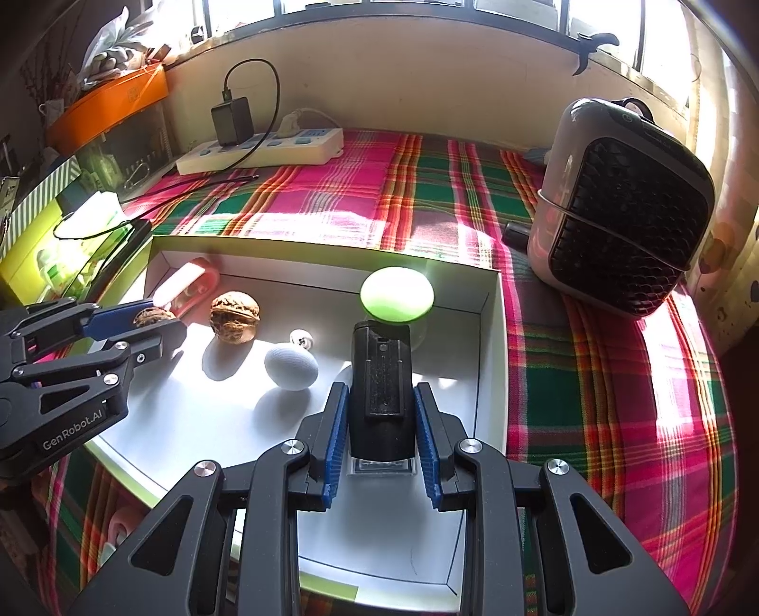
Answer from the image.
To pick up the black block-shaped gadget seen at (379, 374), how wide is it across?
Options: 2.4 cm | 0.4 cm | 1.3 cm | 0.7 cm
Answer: 2.4 cm
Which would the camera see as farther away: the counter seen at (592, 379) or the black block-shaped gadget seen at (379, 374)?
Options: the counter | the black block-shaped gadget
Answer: the counter
